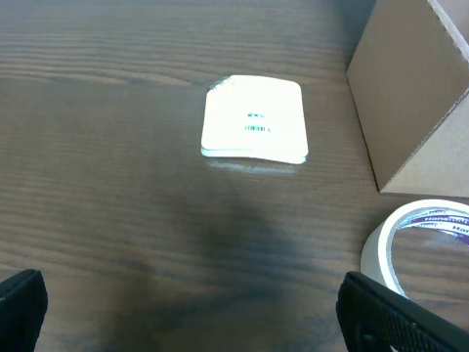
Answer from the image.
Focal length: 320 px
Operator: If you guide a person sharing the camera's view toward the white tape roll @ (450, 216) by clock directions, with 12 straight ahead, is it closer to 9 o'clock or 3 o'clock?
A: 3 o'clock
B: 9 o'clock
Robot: A
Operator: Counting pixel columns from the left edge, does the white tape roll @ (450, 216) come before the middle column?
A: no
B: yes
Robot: A
